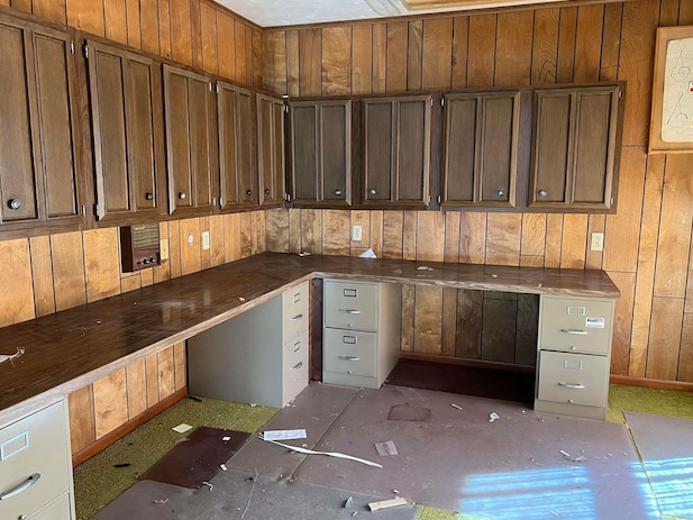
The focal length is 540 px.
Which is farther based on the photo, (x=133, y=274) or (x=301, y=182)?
(x=301, y=182)

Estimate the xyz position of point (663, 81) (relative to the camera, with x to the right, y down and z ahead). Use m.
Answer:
(2.01, -1.13, 3.43)

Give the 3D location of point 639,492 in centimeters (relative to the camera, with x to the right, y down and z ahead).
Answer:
(138, 109, 255)

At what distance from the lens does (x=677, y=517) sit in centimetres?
237

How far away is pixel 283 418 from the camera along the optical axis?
328cm

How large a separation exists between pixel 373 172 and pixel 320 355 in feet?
4.38

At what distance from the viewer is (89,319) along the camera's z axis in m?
2.46

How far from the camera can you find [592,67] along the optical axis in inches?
141

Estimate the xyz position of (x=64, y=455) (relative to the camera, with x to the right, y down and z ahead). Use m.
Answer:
(-0.91, 0.63, 1.76)

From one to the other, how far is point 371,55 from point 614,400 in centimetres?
295

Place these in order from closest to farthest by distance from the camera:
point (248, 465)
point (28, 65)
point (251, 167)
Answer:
point (28, 65) < point (248, 465) < point (251, 167)

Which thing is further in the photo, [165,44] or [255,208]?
[255,208]

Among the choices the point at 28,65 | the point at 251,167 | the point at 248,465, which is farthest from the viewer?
the point at 251,167

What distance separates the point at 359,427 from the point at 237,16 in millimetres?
2906

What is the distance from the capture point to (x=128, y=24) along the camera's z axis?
2822mm

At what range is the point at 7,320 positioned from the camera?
232 cm

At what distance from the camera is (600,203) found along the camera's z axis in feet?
11.3

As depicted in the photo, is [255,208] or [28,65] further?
[255,208]

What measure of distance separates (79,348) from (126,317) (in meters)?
0.45

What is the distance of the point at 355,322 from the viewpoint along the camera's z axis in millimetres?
3670

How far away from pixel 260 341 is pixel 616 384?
2522mm

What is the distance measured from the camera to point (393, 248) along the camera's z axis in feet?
13.8

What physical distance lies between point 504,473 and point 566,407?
0.85m
